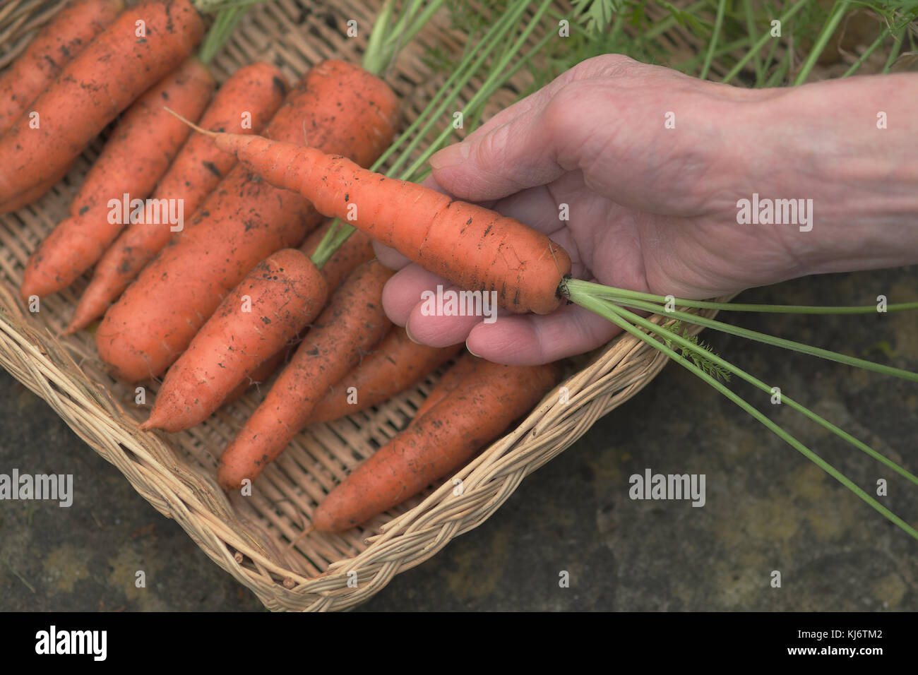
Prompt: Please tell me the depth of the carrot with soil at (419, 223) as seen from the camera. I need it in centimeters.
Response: The carrot with soil at (419, 223) sits about 40.3 centimeters away.

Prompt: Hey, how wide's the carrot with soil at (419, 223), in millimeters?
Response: Approximately 28 millimeters.

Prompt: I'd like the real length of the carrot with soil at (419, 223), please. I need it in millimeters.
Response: 155 millimeters, roughly.

